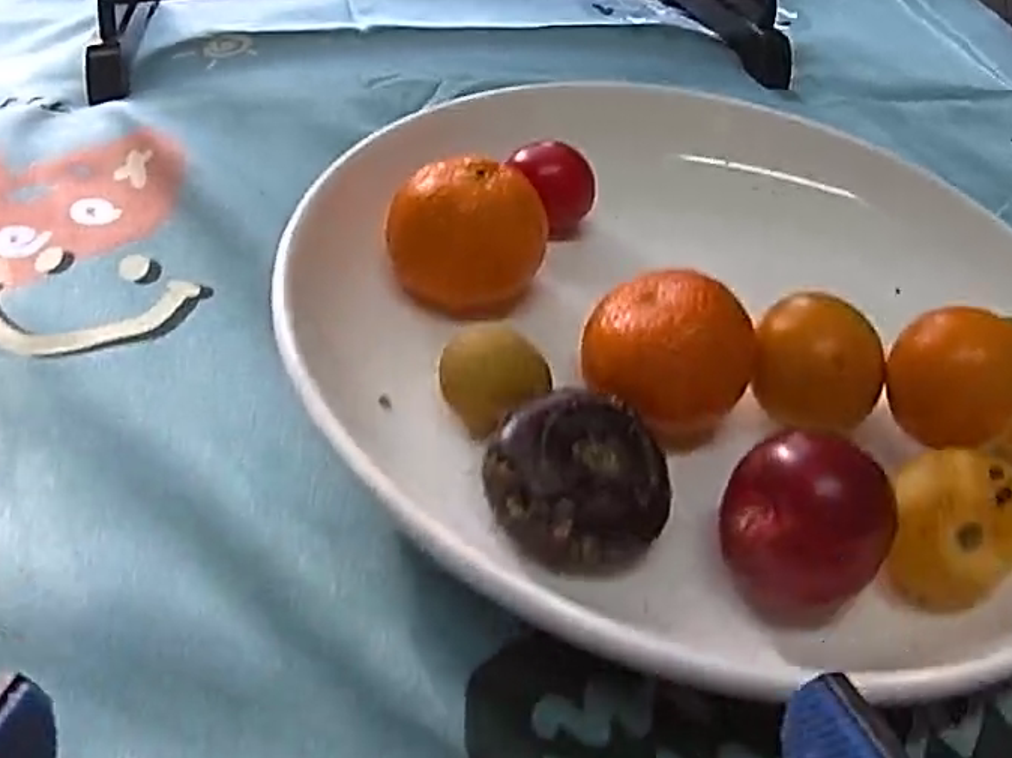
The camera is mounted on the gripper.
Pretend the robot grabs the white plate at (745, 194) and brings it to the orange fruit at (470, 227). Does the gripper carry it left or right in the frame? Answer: Left
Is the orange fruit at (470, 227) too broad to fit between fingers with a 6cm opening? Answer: No
